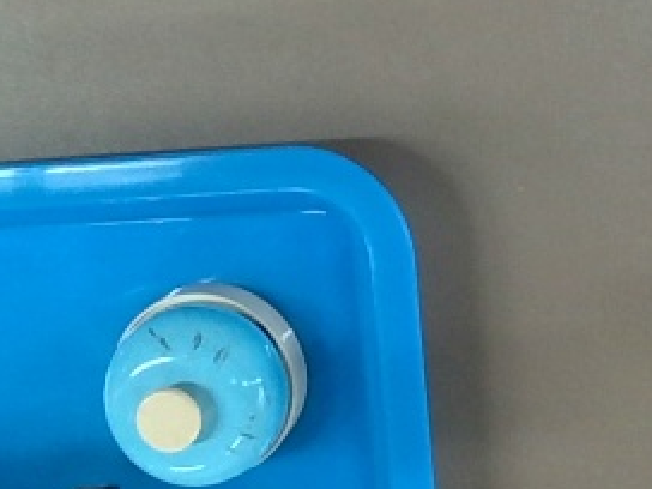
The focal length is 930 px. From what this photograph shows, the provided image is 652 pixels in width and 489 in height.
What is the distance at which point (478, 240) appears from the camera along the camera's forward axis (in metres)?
0.303

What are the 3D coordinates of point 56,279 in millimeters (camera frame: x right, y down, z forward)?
(-92, 11, 340)

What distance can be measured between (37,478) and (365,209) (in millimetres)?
168

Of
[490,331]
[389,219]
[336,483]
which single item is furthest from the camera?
[336,483]

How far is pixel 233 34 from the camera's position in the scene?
12.15 inches

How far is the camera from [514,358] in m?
0.309

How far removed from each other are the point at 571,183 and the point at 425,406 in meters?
0.084

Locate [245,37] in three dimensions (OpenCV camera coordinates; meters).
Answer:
(-0.026, -0.069, 0.308)

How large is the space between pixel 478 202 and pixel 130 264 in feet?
0.399

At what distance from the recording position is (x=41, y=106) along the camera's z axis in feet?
1.084

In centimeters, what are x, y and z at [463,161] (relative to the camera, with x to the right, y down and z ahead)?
(4.5, -2.7, 29.9)

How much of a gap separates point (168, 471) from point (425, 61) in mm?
151

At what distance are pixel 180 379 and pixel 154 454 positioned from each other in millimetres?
25

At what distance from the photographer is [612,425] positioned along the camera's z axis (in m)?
0.306

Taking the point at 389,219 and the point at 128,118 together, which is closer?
the point at 389,219

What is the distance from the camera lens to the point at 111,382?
30.6 cm

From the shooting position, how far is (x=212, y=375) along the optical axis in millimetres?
293

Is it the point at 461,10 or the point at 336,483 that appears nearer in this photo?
the point at 461,10

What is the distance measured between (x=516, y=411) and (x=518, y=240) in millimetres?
58

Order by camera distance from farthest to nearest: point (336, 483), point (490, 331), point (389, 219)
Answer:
point (336, 483), point (490, 331), point (389, 219)

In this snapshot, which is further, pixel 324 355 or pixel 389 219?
pixel 324 355

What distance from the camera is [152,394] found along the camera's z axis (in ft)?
0.955

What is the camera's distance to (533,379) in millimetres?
309
